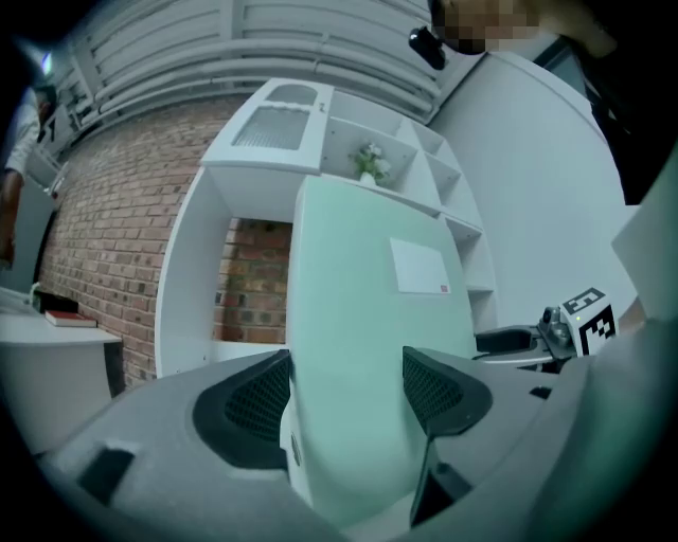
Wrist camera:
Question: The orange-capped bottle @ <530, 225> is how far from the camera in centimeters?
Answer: can't see any orange-capped bottle

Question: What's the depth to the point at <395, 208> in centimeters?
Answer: 13.1 cm

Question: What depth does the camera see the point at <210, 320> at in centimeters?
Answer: 38.5 cm

